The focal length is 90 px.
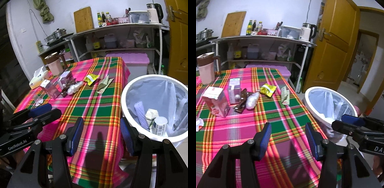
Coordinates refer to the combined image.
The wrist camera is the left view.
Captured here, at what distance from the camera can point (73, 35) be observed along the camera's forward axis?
0.874 m

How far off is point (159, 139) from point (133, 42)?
1.188 metres

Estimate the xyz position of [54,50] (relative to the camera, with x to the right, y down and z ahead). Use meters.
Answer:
(-0.660, -0.712, 1.228)

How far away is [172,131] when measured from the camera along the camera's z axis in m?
0.199

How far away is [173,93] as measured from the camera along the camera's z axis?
0.223 meters

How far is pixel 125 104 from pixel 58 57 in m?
0.467

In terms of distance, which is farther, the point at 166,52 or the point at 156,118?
the point at 166,52

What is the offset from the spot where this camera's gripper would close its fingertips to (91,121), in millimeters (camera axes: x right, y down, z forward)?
(-19, 26, 82)

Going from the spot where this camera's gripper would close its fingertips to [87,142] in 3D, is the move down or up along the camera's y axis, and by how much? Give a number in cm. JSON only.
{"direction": "down", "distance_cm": 6.2}

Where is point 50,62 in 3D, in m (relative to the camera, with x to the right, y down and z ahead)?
(-0.257, -0.188, 0.454)

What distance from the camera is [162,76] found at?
0.808 feet

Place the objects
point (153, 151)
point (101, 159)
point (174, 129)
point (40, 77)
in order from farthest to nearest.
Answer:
1. point (40, 77)
2. point (174, 129)
3. point (101, 159)
4. point (153, 151)

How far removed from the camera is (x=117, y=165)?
12.7 centimetres

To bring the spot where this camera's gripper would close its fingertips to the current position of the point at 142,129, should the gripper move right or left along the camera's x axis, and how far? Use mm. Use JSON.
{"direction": "right", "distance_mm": 84}

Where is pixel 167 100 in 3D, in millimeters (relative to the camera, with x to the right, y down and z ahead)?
(275, 21, 253)

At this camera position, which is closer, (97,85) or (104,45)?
(97,85)

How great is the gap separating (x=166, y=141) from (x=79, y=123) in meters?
0.099

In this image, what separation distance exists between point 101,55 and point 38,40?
46.46 inches

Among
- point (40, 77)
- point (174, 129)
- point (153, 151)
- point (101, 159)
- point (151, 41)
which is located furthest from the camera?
point (151, 41)

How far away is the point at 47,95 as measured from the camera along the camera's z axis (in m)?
0.372

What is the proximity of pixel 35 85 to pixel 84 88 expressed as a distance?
1.256ft

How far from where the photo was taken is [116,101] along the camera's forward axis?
0.236 m

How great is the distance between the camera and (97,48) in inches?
46.89

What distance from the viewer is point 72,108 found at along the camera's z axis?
0.868ft

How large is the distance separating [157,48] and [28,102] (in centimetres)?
137.7

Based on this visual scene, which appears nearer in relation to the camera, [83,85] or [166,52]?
[83,85]

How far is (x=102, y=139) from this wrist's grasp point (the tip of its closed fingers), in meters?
0.067
